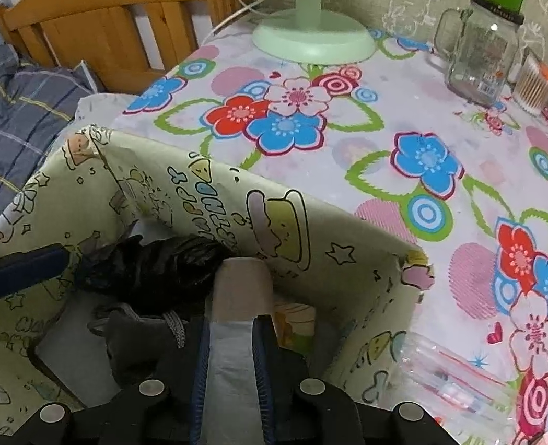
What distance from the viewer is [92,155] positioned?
0.548 feet

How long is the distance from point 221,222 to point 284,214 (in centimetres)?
4.3

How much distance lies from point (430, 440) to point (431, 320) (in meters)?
0.16

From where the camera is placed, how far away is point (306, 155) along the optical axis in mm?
279

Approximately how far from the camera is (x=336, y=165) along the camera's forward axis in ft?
0.89

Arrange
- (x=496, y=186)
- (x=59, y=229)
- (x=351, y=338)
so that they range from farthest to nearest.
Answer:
(x=496, y=186) > (x=59, y=229) > (x=351, y=338)

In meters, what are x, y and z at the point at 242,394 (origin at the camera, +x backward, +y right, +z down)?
(-0.122, -0.012, 0.072)

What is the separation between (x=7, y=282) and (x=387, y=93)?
383 millimetres

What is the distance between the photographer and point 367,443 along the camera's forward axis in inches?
2.53

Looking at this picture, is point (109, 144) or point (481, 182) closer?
point (109, 144)

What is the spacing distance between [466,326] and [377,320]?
13.1cm

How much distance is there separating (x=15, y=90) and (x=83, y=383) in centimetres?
94.8

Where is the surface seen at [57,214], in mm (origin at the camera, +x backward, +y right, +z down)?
(-160, -128, -7)

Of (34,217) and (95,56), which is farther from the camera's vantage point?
(95,56)

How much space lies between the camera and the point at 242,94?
1.092ft

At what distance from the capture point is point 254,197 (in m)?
0.14

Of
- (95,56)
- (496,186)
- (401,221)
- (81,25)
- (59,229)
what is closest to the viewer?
(59,229)

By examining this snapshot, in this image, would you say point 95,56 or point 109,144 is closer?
point 109,144

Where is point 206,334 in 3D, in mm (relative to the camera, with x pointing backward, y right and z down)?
(-103, -23, 38)

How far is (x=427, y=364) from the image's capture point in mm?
181

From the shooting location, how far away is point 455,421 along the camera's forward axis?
6.20 inches

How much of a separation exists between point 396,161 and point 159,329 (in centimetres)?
23.9

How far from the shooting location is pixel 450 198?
0.834ft
